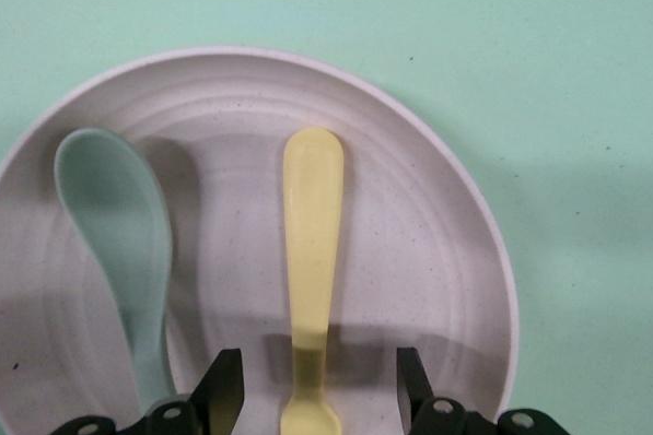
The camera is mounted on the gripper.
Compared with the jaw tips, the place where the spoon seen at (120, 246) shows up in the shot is higher.
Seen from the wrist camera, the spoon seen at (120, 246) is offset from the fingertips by 7.2 cm left.
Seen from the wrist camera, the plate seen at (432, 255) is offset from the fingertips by 4.4 cm right.
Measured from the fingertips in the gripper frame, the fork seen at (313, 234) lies 0.1 cm left, 5.3 cm up and 0.6 cm back.
